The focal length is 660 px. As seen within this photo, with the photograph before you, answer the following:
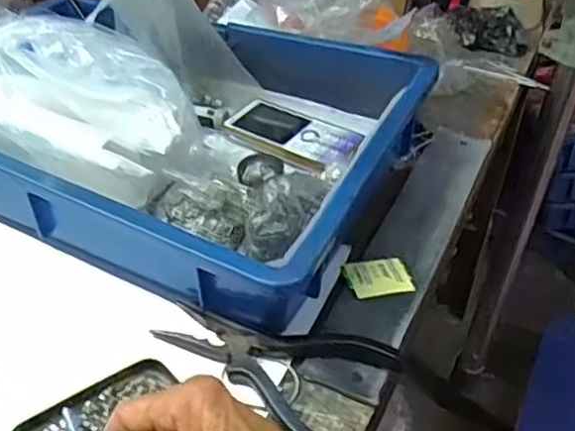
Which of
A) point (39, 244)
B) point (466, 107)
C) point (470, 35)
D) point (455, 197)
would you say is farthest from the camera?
point (470, 35)

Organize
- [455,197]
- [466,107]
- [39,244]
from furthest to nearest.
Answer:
[466,107] > [455,197] > [39,244]

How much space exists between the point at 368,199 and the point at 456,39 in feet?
1.26

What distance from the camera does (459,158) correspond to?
0.63 metres

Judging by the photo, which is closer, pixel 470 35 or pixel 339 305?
pixel 339 305

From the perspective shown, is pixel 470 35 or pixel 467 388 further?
pixel 467 388

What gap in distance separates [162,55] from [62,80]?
14.6 cm

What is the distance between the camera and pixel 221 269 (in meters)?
0.39

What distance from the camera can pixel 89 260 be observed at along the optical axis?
49.6 centimetres

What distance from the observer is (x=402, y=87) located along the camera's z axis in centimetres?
57.7

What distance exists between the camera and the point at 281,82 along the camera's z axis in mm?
677

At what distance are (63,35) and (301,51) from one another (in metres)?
0.24

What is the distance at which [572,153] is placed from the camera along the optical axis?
3.907 ft

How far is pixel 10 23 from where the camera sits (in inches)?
19.23

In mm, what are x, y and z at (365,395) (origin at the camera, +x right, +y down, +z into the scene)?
(47, 109, 402)

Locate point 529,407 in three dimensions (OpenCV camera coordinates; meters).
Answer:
(0.379, 0.301, 1.052)

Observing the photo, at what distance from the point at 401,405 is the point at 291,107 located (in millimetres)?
736

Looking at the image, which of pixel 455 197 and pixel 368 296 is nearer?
pixel 368 296

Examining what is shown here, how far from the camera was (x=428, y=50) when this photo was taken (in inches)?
29.79

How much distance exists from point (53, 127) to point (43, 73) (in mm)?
46

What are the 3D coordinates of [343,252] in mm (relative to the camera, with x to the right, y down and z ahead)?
(42, 28, 501)

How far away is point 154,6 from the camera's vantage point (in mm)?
578

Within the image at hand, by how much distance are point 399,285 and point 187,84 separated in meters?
0.30
